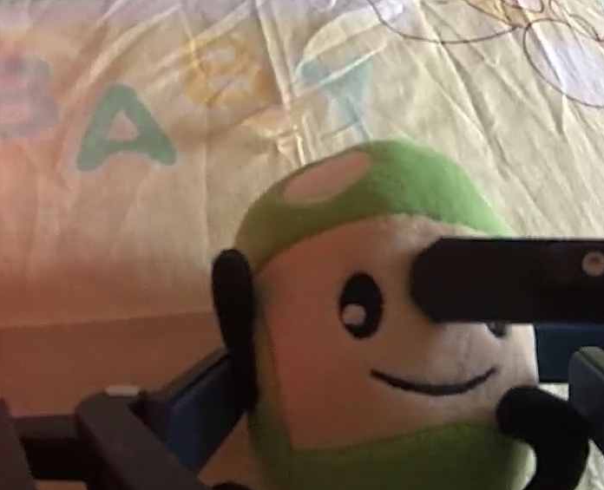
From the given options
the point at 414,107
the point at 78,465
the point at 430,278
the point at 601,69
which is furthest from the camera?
the point at 601,69

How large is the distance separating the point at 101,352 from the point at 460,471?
111 millimetres

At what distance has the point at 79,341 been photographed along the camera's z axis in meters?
0.18

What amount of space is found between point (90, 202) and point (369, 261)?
0.391 feet

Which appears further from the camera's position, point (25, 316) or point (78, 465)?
point (25, 316)

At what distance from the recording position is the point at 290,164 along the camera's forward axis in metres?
0.23

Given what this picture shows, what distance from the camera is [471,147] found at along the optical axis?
0.26 metres

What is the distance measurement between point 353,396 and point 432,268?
0.03 metres

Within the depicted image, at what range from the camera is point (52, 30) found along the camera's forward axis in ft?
0.78

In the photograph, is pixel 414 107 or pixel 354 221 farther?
pixel 414 107

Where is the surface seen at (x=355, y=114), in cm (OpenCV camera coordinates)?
(2.1, -5.2, 25.4)

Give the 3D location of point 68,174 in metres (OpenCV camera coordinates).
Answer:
(-0.081, -0.022, 0.210)

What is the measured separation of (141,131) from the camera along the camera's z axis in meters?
0.23

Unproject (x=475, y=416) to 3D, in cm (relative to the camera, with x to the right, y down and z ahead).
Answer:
(3.3, 3.4, 12.1)

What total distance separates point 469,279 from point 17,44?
20.2 centimetres

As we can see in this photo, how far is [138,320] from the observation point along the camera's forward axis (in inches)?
7.59

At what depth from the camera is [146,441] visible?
88mm

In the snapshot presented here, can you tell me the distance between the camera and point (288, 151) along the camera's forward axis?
0.776ft

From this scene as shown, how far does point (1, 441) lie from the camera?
0.275ft

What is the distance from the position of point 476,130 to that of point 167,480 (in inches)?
8.90

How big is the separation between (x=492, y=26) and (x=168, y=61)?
168mm

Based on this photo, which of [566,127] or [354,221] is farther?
[566,127]

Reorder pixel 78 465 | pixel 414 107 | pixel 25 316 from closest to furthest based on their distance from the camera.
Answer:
pixel 78 465 < pixel 25 316 < pixel 414 107
